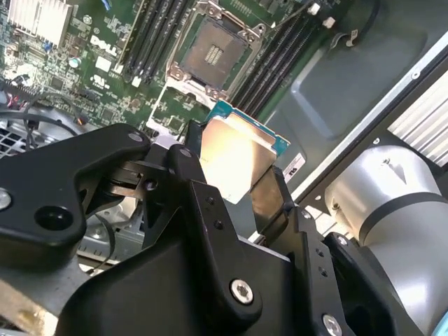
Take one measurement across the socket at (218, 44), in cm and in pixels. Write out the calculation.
Physical size ≈ 9.0 cm
Edge pixels: (193, 95), (234, 14)
Apparent size = sqrt((234 - 193)^2 + (95 - 14)^2) = 91 px
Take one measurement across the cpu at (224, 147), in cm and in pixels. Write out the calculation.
Physical size ≈ 4.2 cm
Edge pixels: (202, 133), (264, 174)
Apparent size = sqrt((264 - 202)^2 + (174 - 133)^2) = 74 px
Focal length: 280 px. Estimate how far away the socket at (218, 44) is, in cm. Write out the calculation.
Depth = focal length * physical size / apparent size = 280 * 9.0 / 91 = 27.7 cm
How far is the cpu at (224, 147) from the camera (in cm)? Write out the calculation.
Depth = focal length * physical size / apparent size = 280 * 4.2 / 74 = 15.9 cm
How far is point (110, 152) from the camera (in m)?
0.09
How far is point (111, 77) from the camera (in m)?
0.30
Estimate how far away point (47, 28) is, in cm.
26.4
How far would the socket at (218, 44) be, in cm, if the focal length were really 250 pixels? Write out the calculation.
Depth = focal length * physical size / apparent size = 250 * 9.0 / 91 = 24.7 cm
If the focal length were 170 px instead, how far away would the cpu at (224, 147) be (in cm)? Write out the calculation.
Depth = focal length * physical size / apparent size = 170 * 4.2 / 74 = 9.6 cm
